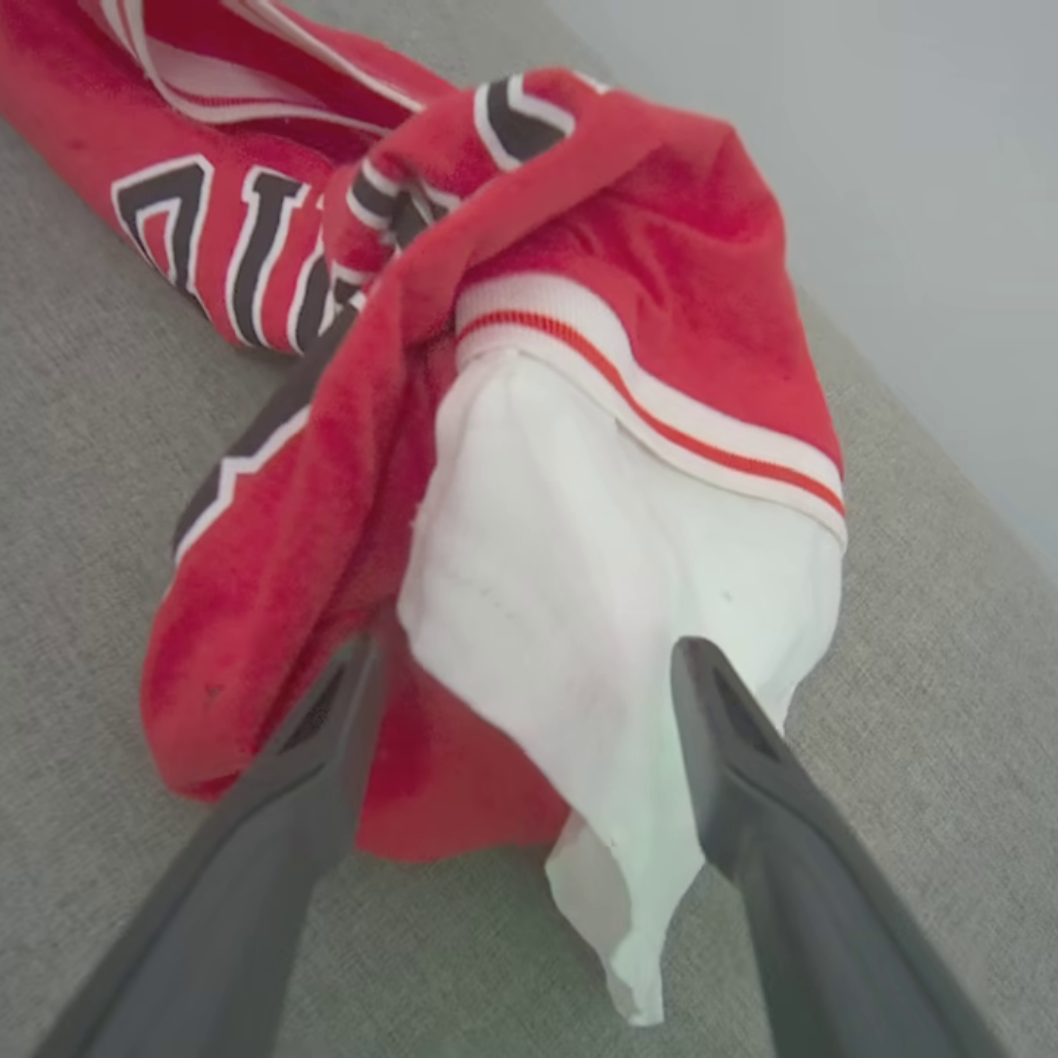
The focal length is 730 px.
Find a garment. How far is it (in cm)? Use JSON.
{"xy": [534, 472], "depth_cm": 10.7}
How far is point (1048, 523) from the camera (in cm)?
45.0
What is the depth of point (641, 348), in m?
0.13
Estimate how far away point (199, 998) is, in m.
0.06
